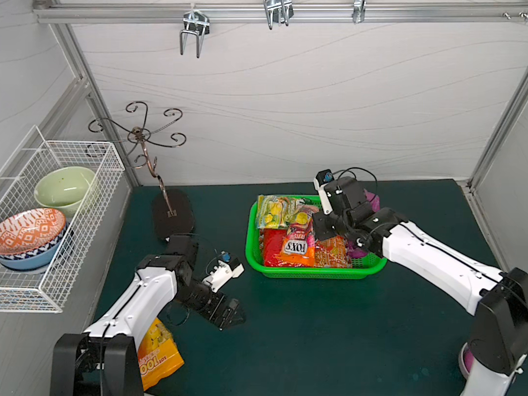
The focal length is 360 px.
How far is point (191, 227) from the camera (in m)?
1.099
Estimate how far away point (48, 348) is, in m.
0.816
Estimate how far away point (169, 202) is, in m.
1.093
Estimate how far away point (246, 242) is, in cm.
96.5
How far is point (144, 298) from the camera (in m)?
0.537
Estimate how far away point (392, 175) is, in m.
1.189
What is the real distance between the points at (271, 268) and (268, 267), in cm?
0.7
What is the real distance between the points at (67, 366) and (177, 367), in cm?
40.2
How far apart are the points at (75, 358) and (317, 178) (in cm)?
54.3
